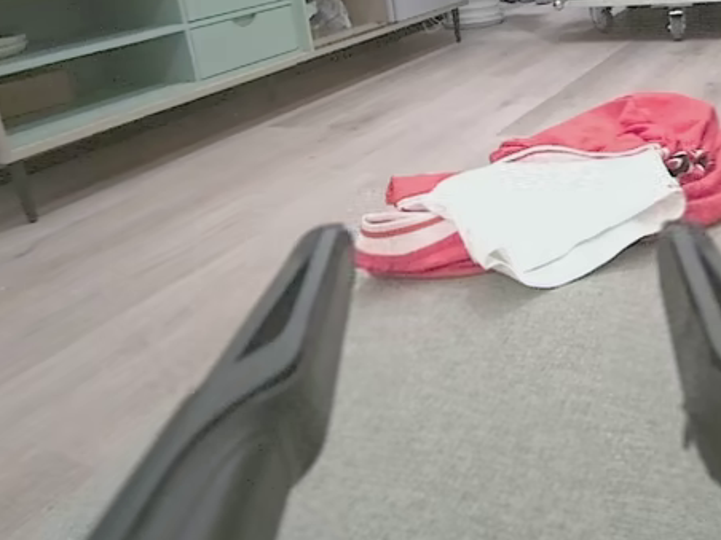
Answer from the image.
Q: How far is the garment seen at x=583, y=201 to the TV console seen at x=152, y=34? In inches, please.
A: 71.1
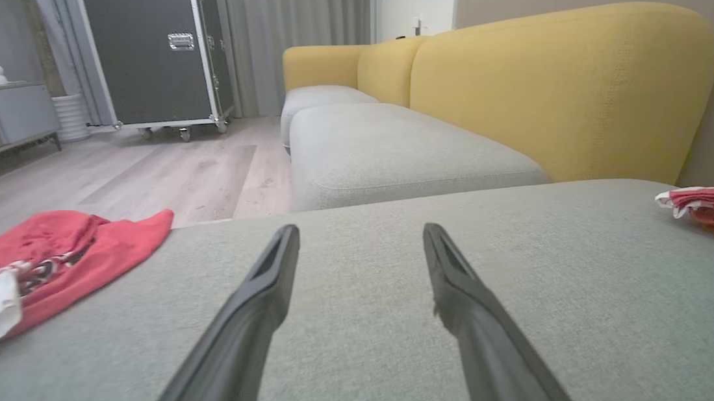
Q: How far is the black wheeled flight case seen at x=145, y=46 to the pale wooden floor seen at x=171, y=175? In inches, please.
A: 42.1
